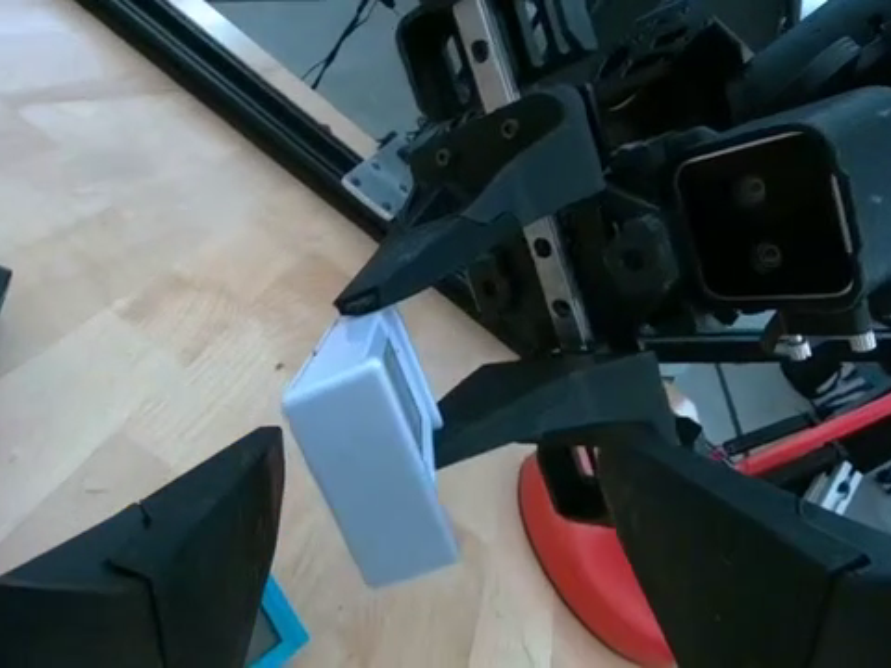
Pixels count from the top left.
To reach the box near <370, 455>, the hand has to go left.
The distance from the camera to the box near <370, 455> comes out to 9 centimetres.
